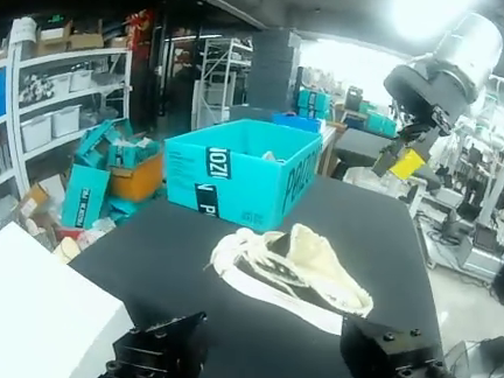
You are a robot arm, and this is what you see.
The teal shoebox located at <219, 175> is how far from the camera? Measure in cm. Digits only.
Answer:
49.0
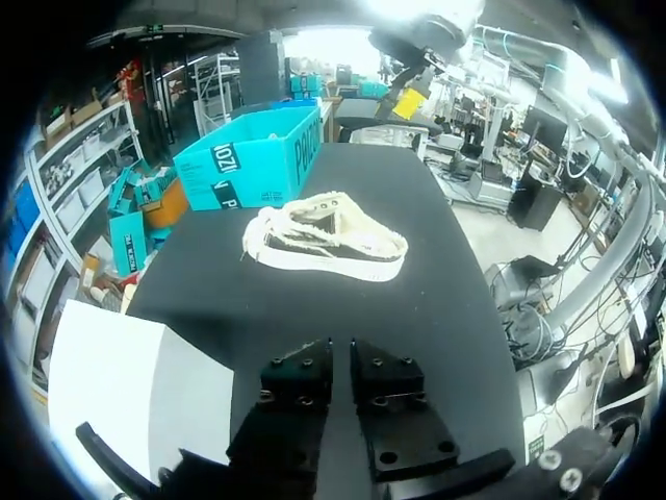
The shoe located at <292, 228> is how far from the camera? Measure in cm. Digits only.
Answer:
29.5
